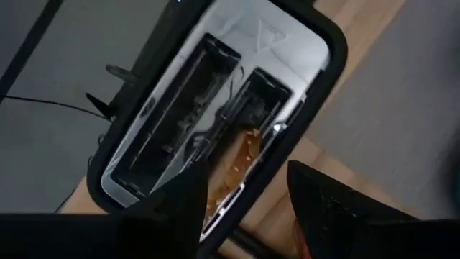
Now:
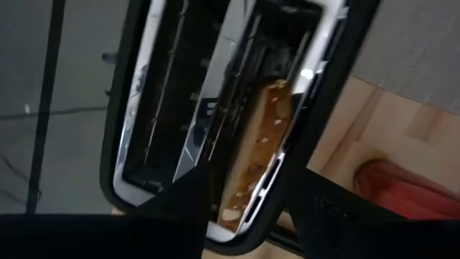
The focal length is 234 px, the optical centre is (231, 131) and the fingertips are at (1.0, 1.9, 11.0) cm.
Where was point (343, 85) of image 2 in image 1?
[296, 145]
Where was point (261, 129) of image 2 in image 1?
[235, 160]
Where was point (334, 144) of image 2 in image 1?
[275, 199]
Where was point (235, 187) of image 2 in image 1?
[208, 199]
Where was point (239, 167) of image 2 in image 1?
[210, 186]
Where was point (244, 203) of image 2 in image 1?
[210, 215]
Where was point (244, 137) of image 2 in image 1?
[219, 163]
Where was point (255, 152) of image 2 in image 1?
[227, 176]
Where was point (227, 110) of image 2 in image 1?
[210, 142]
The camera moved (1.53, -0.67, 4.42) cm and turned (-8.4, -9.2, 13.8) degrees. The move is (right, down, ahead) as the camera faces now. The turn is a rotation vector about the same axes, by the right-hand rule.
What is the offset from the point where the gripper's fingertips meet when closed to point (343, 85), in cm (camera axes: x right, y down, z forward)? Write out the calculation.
Match in image 1: (296, 145)
Lens distortion: small
Corrected for the turn = (296, 145) rotated by (8.4, 9.2, -13.8) degrees = (336, 89)
Parallax in x = 336 - 343 = -7 px, too small to triangulate
Estimated depth ≈ 13.2 cm
Right of the camera = (x - centre x) · depth / focal length = (343 - 231) · 13.2 / 234 = 6.3 cm
Down from the camera = (y - centre y) · depth / focal length = (85 - 131) · 13.2 / 234 = -2.6 cm
From the fingertips = (right, down, depth) - fingertips = (6.3, -2.6, 13.2) - (1.0, 1.9, 11.0) = (5.3, -4.5, 2.2) cm
Would the fingertips close on that exact spot? no
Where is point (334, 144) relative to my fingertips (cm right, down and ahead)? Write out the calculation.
Match in image 1: (275, 199)
Lens distortion: small
Corrected for the turn = (275, 199) rotated by (8.4, 9.2, -13.8) degrees = (325, 149)
Parallax in x = 325 - 334 = -9 px, too small to triangulate
Estimated depth ≈ 30.9 cm
Right of the camera = (x - centre x) · depth / focal length = (334 - 231) · 30.9 / 234 = 13.6 cm
Down from the camera = (y - centre y) · depth / focal length = (144 - 131) · 30.9 / 234 = 1.7 cm
From the fingertips = (right, down, depth) - fingertips = (13.6, 1.7, 30.9) - (1.0, 1.9, 11.0) = (12.6, -0.2, 19.9) cm
Would the fingertips close on that exact spot? no
